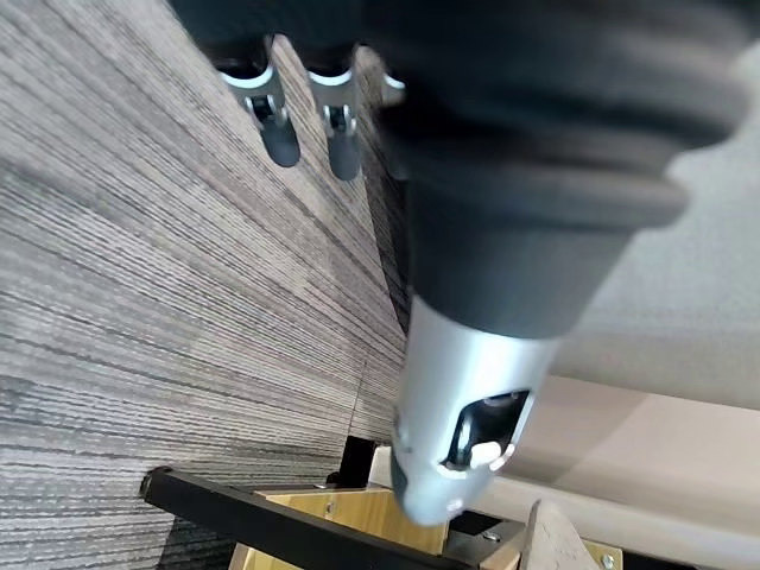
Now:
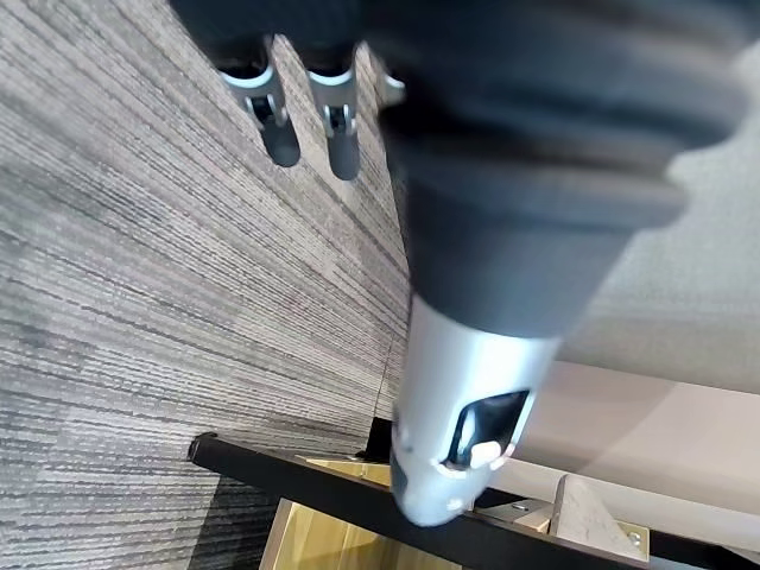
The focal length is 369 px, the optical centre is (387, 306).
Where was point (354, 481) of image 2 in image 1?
[315, 525]
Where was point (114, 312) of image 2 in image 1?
[53, 344]
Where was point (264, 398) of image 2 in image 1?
[226, 425]
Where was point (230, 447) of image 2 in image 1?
[185, 484]
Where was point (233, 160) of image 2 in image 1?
[192, 176]
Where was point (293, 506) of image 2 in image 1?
[250, 551]
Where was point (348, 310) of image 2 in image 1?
[320, 327]
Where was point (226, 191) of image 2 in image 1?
[184, 209]
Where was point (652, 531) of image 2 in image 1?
[625, 552]
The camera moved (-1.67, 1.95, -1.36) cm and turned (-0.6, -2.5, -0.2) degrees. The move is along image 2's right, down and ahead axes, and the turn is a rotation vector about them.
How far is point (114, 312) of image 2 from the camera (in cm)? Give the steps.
Match in image 1: (53, 344)
Lens distortion: small
With the camera's turn undone = (53, 344) rotated by (0.6, 2.5, 0.2) degrees = (81, 338)
Parallax in x = 81 − 114 = -33 px
Pixels from centre = 81 − 387 = -306 px
Depth = (focal length × move right − pixels from centre × move ahead) ÷ parallax = (369 × (-1.67) − (-306) × (-1.36)) ÷ (-33) = (-616.23 − 416.16) ÷ (-33) = -1032.39 ÷ (-33) = 31.3 cm
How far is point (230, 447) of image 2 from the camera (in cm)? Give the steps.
Match in image 1: (185, 484)
Lens distortion: small
With the camera's turn undone = (185, 484) rotated by (0.6, 2.5, 0.2) degrees = (206, 475)
Parallax in y = 475 − 447 = 28 px
Pixels from centre = 475 − 306 = 169 px
Depth = (focal length × move down − pixels from centre × move ahead) ÷ parallax = (369 × 1.95 − 169 × (-1.36)) ÷ 28 = (719.55 − (-229.84)) ÷ 28 = 949.39 ÷ 28 = 33.9 cm
